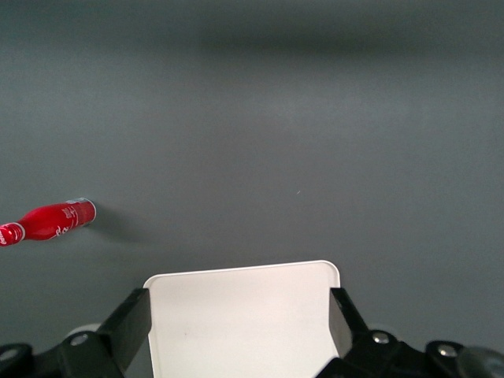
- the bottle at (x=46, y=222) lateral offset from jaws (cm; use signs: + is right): -30.6
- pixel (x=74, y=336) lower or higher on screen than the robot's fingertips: lower
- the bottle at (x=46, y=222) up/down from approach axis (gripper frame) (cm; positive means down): 3.4
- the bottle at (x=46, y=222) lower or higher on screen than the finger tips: higher
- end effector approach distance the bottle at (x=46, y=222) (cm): 29.2
